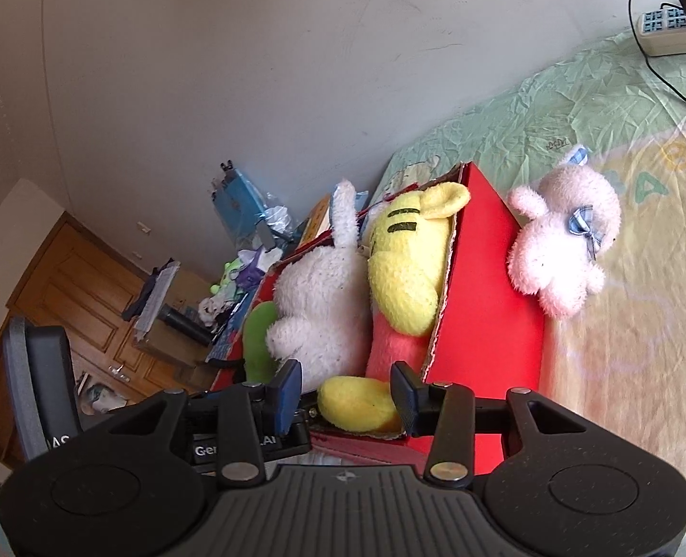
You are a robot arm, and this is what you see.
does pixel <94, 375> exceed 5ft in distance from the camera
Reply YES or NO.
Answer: YES.
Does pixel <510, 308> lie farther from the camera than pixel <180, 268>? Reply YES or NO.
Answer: NO.
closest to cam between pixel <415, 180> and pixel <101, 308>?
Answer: pixel <415, 180>
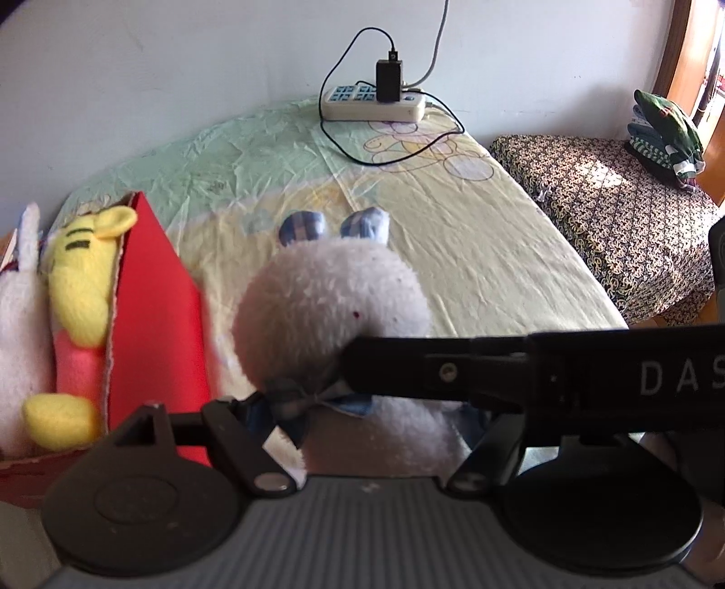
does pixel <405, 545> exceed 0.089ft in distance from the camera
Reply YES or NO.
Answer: YES.
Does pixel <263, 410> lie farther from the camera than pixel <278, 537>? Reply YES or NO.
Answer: YES.
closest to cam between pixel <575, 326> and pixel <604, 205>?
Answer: pixel <575, 326>
